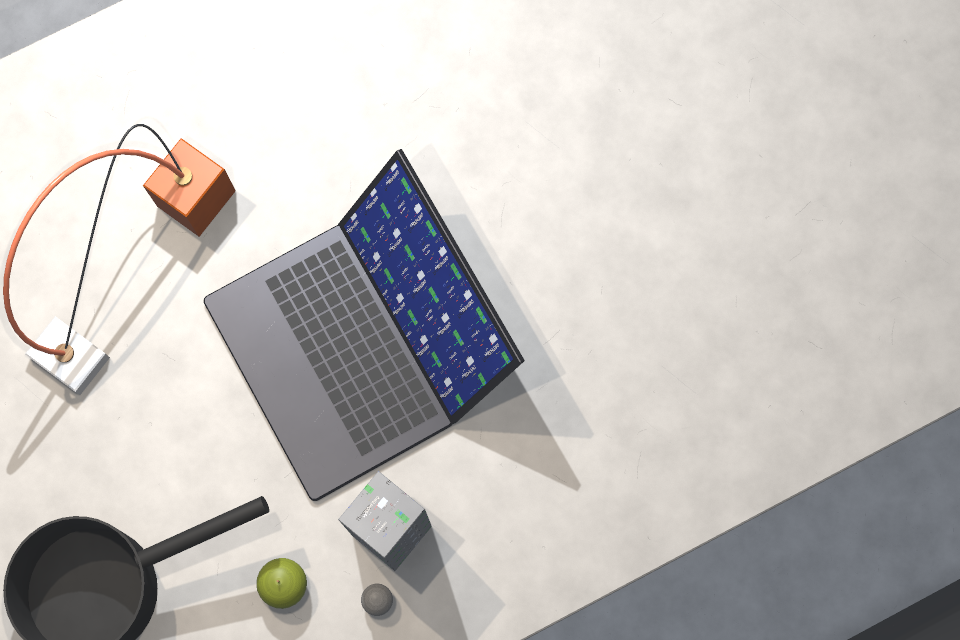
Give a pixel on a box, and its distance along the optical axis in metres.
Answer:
(386, 521), 1.981 metres

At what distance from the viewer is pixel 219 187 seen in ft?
7.247

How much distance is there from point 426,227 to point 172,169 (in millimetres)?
329

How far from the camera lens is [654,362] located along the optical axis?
221.7cm

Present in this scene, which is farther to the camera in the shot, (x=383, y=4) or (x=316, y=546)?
(x=383, y=4)

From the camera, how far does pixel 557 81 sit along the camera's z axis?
230.3 cm

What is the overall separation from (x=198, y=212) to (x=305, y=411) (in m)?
0.288

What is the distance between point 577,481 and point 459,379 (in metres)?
0.202

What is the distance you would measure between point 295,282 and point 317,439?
0.208 metres

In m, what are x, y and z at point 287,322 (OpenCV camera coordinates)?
(-0.249, 0.003, 2.223)

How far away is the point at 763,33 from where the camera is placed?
2314mm

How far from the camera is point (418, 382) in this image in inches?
86.70

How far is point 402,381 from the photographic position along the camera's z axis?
2203 mm

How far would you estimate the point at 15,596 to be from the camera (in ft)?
6.906

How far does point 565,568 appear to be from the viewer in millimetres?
2160

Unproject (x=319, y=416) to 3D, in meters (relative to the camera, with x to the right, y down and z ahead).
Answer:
(-0.205, 0.123, 2.195)

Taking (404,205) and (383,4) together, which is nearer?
(404,205)

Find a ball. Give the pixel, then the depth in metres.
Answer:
(377, 599), 2.116 metres
